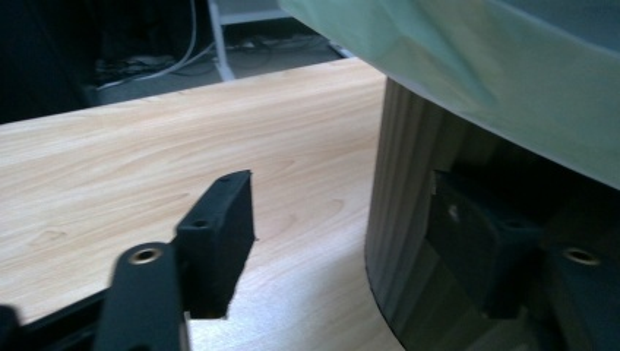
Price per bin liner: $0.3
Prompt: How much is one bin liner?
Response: $0.3 per liner

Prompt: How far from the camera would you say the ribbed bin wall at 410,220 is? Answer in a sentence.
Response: The ribbed bin wall at 410,220 lies at roughly 136 mm from the camera.

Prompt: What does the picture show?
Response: A black robotic gripper has its jaws open near a ribbed, dark container with a pale green liner or rim, on a light wood-grain surface.

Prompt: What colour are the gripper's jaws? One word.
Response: Black

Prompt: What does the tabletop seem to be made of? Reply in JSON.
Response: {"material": "wood or wood-look laminate"}

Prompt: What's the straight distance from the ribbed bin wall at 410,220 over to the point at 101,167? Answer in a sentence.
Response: The segment joining the ribbed bin wall at 410,220 and the point at 101,167 has a length of 282 mm.

